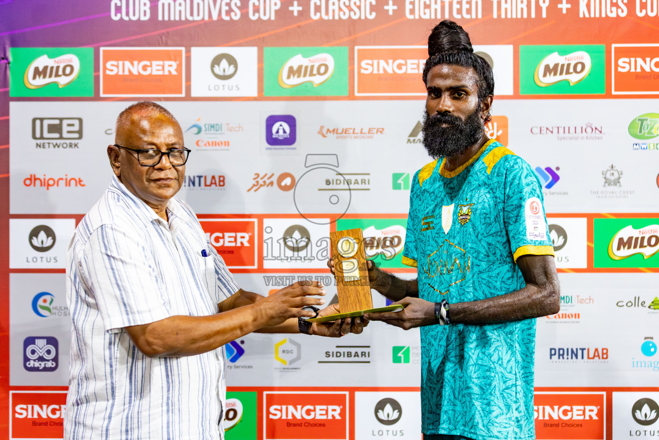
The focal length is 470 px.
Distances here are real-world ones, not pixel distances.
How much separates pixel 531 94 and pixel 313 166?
52.0 inches

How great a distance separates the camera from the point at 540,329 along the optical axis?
271 centimetres

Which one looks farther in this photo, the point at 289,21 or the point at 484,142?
the point at 289,21

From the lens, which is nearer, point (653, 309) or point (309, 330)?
point (309, 330)

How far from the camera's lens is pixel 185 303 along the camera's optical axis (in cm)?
155

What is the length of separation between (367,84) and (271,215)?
0.94m

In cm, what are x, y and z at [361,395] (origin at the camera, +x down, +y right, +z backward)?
(103, 19, -276)

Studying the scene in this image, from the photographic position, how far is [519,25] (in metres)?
2.69

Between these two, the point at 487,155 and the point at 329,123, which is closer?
the point at 487,155

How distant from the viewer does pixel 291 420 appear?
2.78 metres

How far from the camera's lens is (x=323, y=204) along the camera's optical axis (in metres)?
2.74

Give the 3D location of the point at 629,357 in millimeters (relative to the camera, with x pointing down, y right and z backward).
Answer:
(792, 1734, -2709)

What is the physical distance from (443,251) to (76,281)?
1229 mm

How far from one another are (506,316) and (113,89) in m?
2.47

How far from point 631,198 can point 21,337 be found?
367 cm

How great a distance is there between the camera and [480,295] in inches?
63.6

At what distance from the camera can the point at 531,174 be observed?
1.60 meters

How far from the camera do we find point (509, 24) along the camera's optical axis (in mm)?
2693

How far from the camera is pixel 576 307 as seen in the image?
270 centimetres

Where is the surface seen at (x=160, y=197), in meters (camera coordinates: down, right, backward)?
(-0.08, -0.57, -1.58)

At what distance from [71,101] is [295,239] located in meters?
1.57
